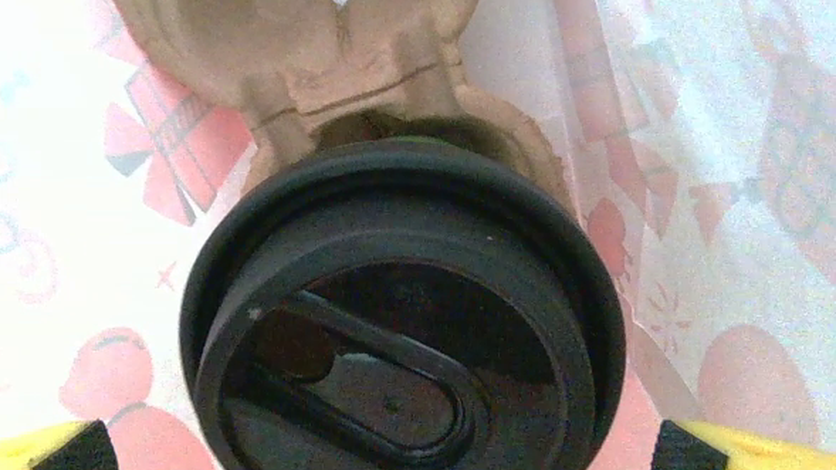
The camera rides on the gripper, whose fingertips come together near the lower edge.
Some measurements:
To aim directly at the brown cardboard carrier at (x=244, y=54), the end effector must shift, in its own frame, up.
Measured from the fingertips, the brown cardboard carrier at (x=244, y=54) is 12 cm away.
